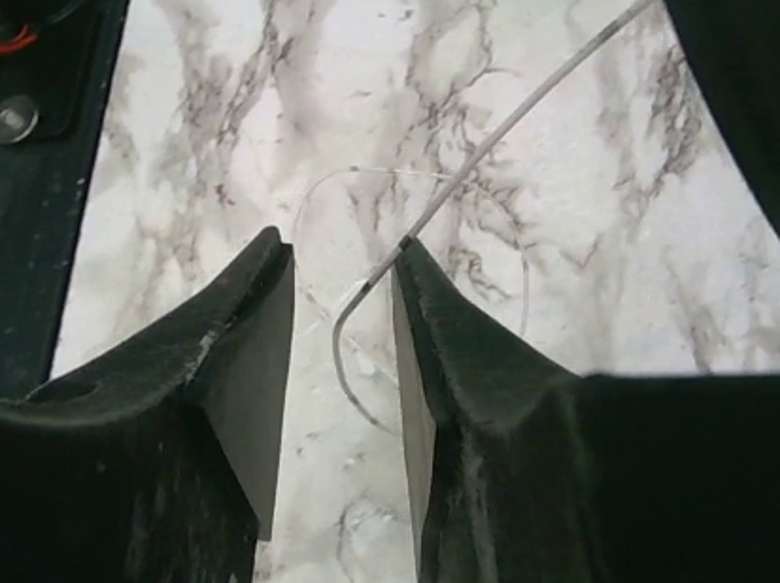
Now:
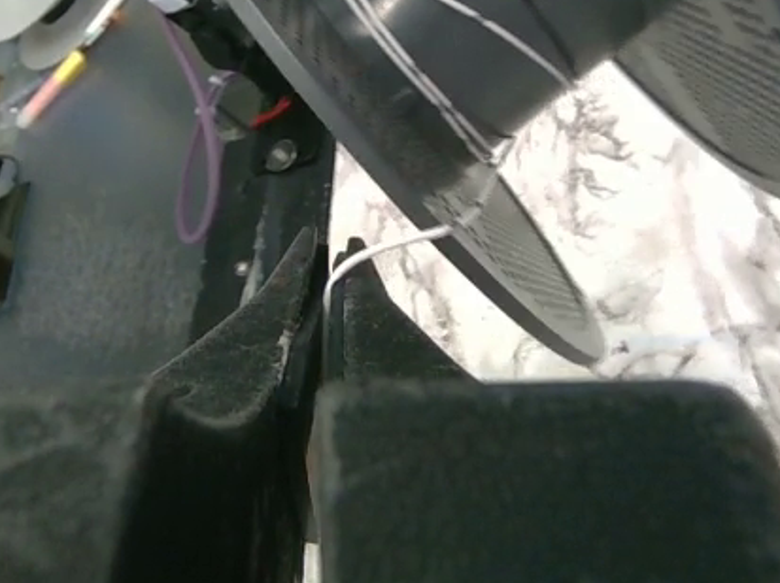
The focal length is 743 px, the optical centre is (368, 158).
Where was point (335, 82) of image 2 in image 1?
moved
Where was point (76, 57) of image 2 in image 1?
out of view
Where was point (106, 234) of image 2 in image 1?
out of view
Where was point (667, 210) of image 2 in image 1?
[576, 337]
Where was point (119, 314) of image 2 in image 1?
out of view
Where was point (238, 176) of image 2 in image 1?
out of view
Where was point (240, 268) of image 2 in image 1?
out of view
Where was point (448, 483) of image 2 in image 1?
on the gripper
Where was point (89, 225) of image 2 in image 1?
out of view
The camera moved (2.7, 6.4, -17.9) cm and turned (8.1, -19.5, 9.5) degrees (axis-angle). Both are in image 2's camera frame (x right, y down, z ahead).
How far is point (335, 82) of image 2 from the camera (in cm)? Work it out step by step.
Match in image 1: it moved, so can't triangulate
Depth ≈ 14.8 cm
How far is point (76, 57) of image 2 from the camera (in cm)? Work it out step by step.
Match in image 1: out of view, so can't triangulate
Depth ≈ 92.4 cm
